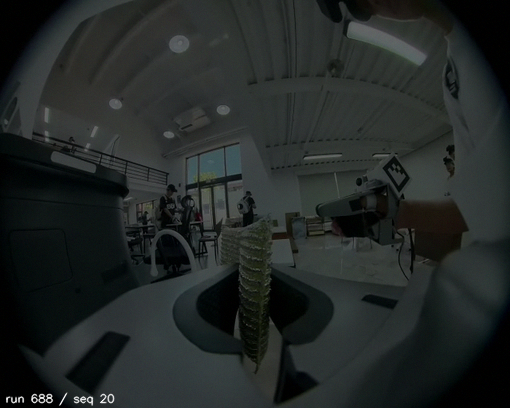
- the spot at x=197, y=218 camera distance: 5.26 m
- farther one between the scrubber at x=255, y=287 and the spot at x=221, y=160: The spot at x=221, y=160
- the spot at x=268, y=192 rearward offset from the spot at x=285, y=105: 3.08 m
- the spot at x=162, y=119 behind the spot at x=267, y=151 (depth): 0.79 m
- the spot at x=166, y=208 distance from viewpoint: 2.11 m
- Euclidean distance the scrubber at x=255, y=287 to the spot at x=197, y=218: 5.79 m
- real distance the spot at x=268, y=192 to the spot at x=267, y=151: 1.87 m
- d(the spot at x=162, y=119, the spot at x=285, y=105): 5.49 m
